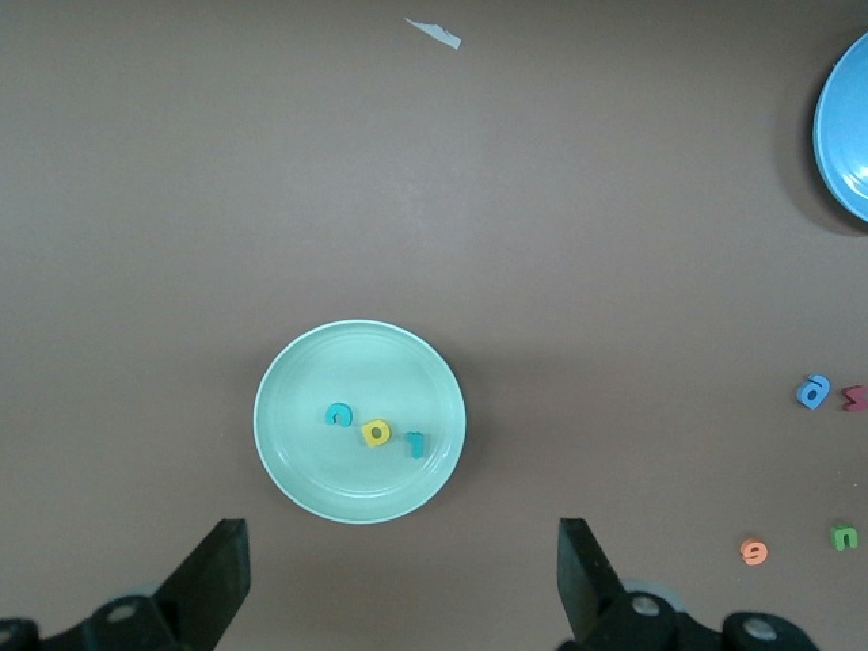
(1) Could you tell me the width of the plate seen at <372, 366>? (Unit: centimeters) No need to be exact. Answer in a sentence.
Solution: The true width of the plate seen at <372, 366> is 20cm.
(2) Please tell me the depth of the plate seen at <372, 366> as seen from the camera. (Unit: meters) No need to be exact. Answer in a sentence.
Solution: The plate seen at <372, 366> is at a depth of 0.51m.
